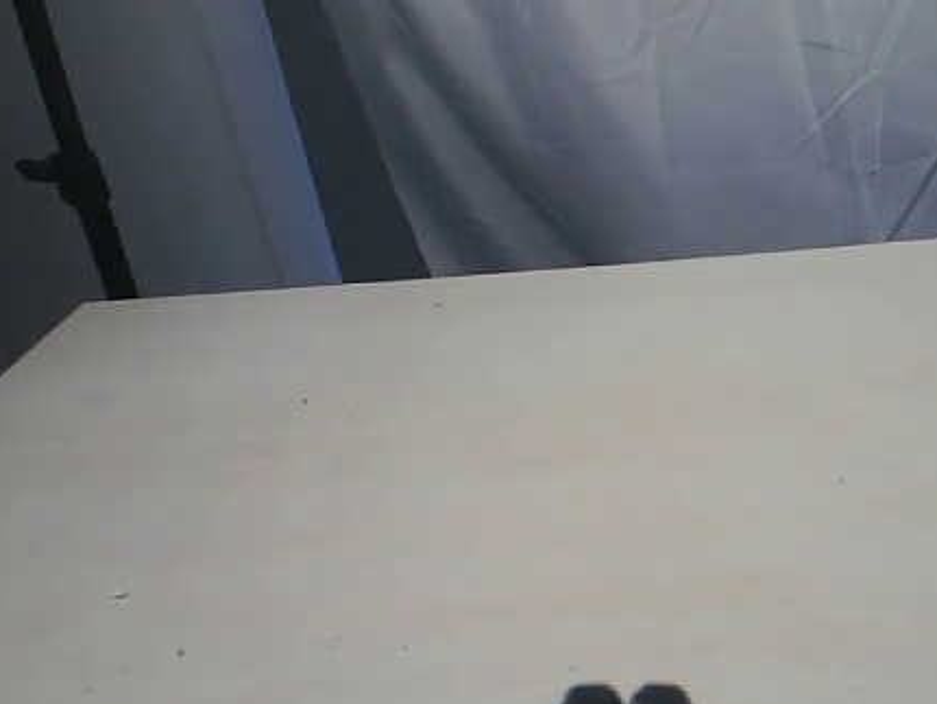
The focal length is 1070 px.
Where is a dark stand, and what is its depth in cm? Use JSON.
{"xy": [62, 142], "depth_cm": 74.3}
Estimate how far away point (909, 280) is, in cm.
61.3
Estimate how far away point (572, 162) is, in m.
0.83
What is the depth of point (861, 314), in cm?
58.3
